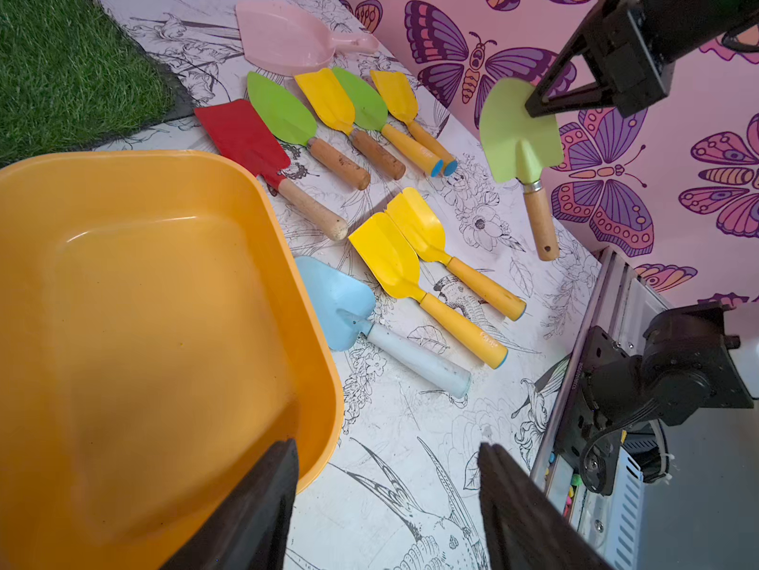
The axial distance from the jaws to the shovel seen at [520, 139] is 28 centimetres.
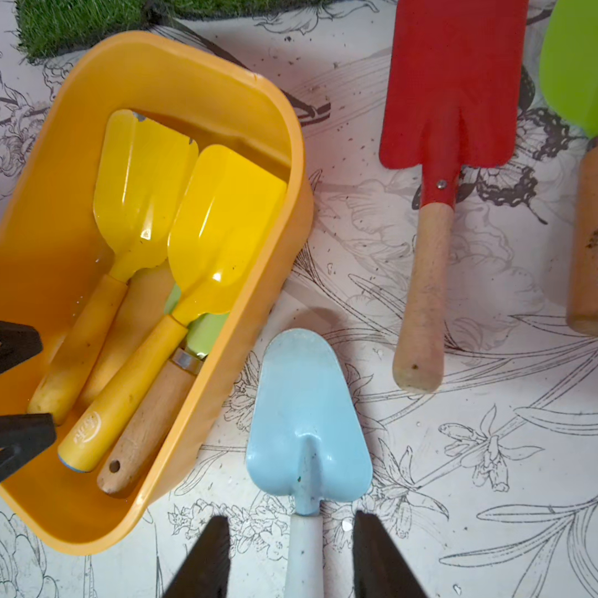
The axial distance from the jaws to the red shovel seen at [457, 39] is 18 centimetres.
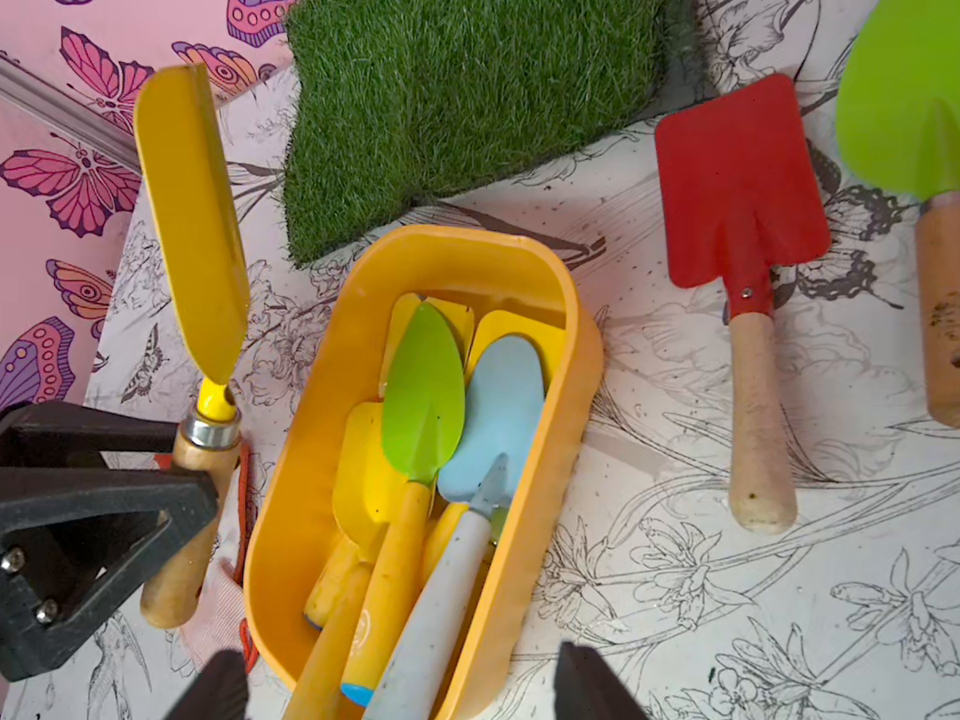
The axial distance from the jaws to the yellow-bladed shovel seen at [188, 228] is 11 centimetres.
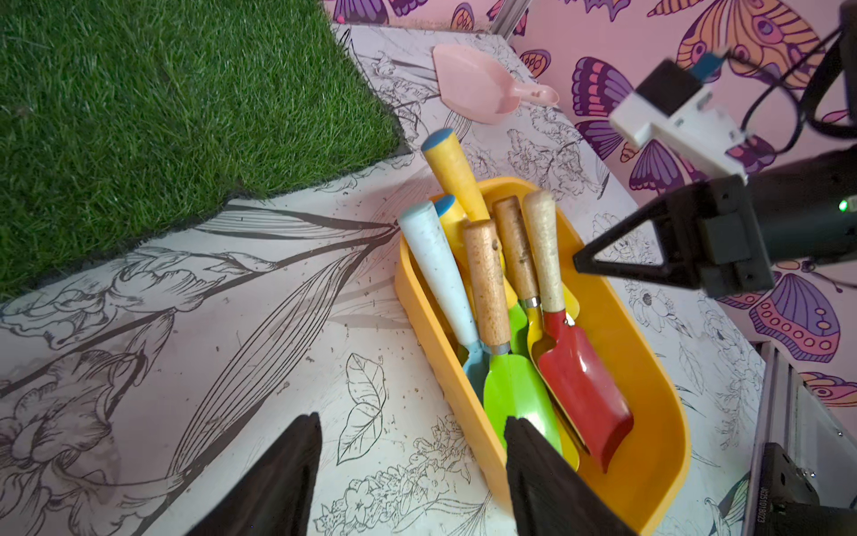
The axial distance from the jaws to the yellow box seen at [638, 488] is 5 centimetres.
